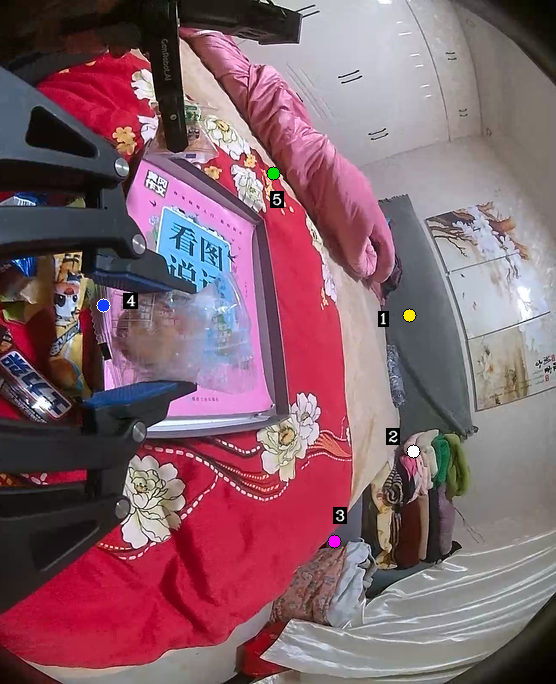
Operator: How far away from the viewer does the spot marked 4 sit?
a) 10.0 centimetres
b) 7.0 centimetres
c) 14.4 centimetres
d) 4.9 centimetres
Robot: a) 10.0 centimetres
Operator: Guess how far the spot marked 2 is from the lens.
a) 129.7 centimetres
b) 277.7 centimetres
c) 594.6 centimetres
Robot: a) 129.7 centimetres
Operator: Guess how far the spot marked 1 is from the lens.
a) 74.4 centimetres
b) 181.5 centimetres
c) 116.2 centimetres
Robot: b) 181.5 centimetres
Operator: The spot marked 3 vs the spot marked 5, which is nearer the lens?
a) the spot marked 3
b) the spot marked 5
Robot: b) the spot marked 5
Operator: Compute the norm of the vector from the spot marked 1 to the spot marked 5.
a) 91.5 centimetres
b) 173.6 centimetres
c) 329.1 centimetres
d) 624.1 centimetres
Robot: b) 173.6 centimetres
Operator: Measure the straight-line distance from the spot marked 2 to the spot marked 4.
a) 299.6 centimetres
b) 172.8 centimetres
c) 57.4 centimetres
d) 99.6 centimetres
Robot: b) 172.8 centimetres
